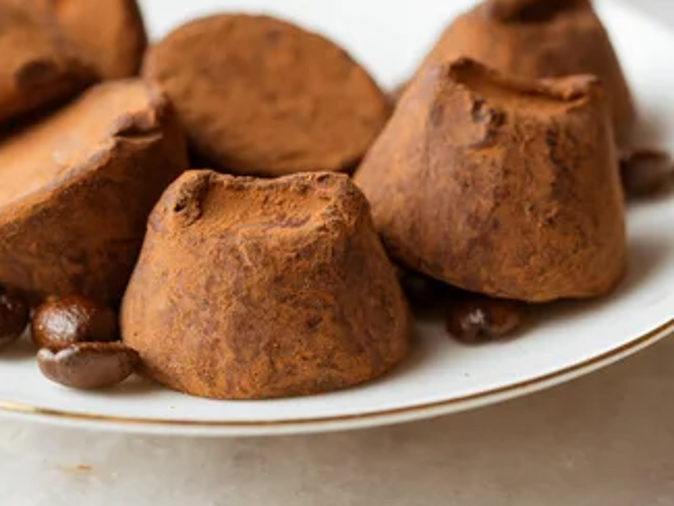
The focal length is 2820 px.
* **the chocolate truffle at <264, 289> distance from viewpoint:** 11.7 in
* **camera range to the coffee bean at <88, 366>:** 11.6 in
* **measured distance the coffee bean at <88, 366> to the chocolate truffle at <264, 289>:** 0.8 in
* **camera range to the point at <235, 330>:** 11.7 in
